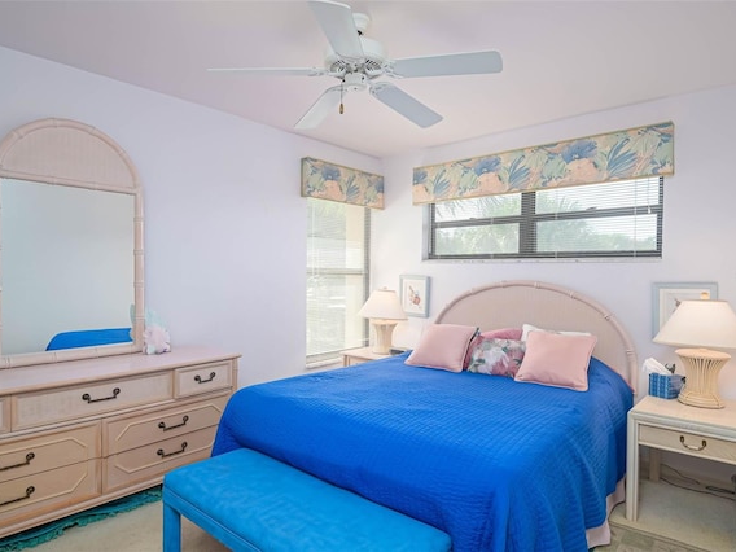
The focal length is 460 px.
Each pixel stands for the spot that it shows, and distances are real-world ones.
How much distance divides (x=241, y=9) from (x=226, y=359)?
2.03 m

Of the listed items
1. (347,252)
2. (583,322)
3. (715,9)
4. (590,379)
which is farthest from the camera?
(347,252)

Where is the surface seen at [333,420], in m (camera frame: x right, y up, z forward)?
(-0.16, -0.65, 2.08)

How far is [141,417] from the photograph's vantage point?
2601 mm

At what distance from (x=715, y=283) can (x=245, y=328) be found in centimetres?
327

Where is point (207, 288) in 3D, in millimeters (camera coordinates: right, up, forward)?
(-1186, -91, 3400)

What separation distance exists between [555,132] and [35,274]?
3.61 meters

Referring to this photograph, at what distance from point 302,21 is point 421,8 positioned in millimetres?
554

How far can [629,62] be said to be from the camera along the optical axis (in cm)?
252

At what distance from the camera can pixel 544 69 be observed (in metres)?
2.60

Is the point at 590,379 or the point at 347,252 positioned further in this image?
the point at 347,252

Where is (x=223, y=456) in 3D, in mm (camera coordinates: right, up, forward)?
(-685, -857, 2176)

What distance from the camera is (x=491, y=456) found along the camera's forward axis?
1678 millimetres

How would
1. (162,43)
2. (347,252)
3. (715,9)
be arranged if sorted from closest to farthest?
1. (715,9)
2. (162,43)
3. (347,252)

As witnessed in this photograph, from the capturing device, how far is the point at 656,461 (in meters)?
2.99

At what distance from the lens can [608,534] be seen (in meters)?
2.22

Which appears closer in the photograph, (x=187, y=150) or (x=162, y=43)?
(x=162, y=43)

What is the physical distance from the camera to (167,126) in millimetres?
3140

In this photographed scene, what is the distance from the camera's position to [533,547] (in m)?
1.59

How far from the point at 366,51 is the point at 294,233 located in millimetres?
2261

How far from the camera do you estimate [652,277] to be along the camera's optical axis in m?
3.12

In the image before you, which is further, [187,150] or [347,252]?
[347,252]

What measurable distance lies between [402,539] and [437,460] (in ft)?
0.99
